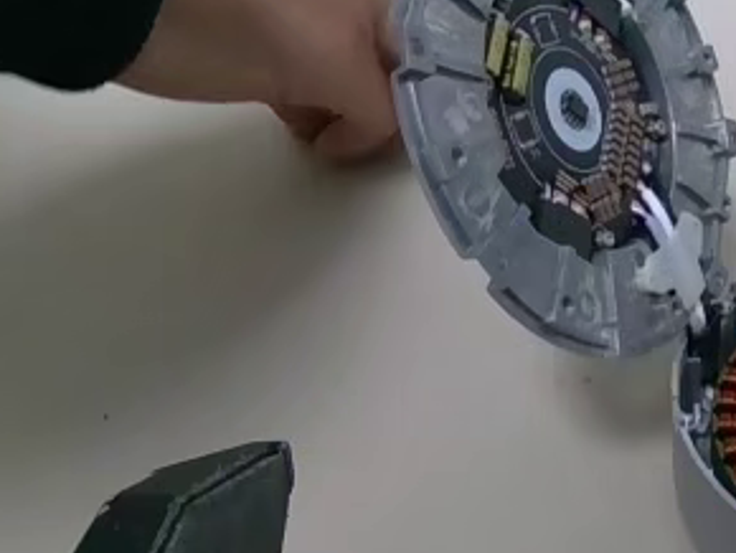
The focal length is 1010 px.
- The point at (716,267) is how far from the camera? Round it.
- About 0.18 m from the camera.
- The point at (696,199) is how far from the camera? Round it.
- About 0.19 m from the camera.
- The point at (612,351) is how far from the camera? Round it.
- About 0.16 m from the camera.
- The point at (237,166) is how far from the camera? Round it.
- About 0.31 m from the camera.
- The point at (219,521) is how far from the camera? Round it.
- About 0.08 m from the camera.
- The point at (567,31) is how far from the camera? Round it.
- About 0.18 m from the camera.
